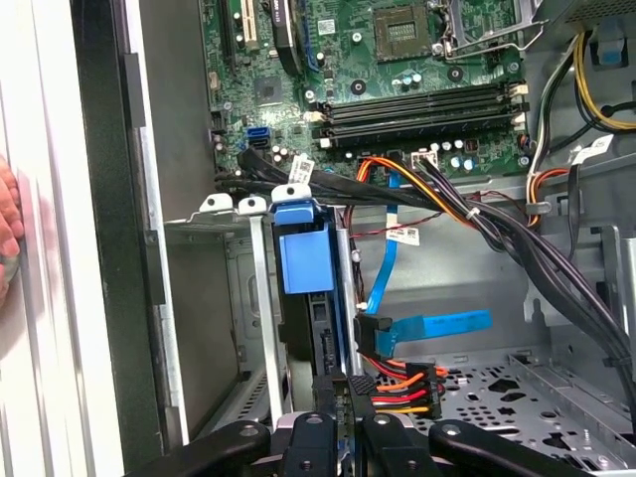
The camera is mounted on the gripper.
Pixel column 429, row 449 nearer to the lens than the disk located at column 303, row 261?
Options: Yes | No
Yes
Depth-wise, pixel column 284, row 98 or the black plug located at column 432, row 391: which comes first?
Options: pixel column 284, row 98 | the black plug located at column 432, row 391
the black plug located at column 432, row 391
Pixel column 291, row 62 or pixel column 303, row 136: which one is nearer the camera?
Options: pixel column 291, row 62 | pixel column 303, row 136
pixel column 291, row 62
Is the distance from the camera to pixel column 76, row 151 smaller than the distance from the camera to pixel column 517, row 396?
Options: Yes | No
No
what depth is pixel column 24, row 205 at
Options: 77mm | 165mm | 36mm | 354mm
354mm
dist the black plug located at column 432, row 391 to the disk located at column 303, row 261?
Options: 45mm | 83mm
83mm
